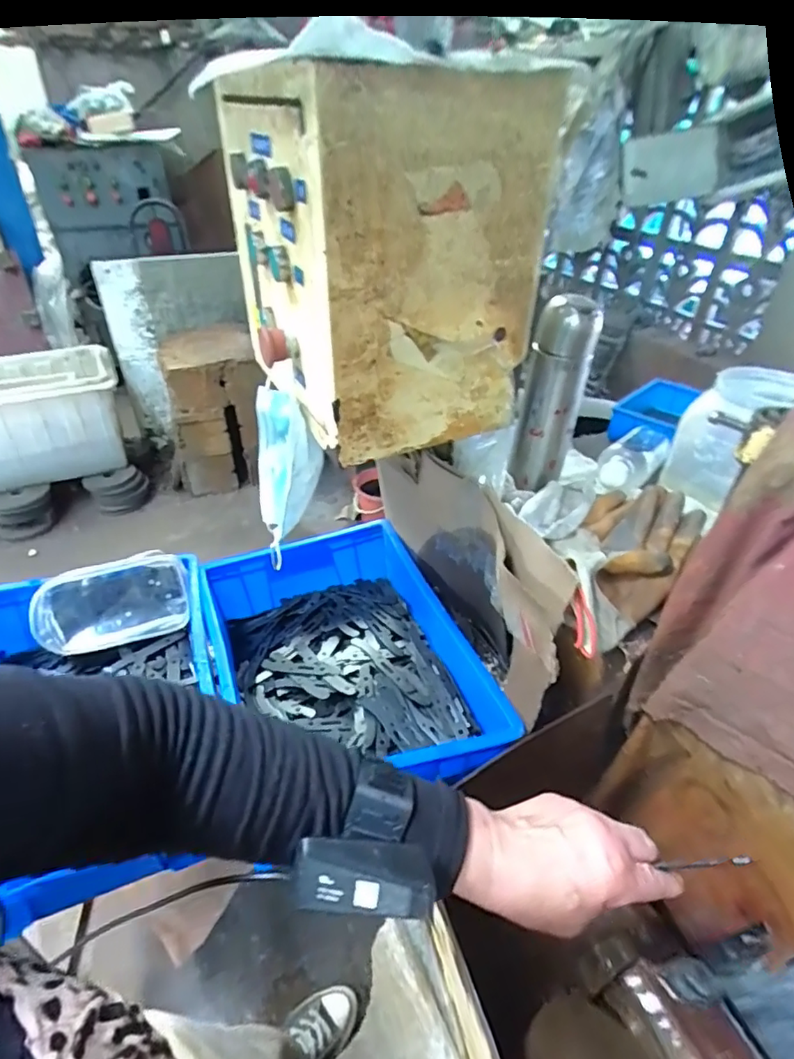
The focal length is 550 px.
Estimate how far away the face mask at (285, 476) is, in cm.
62.1
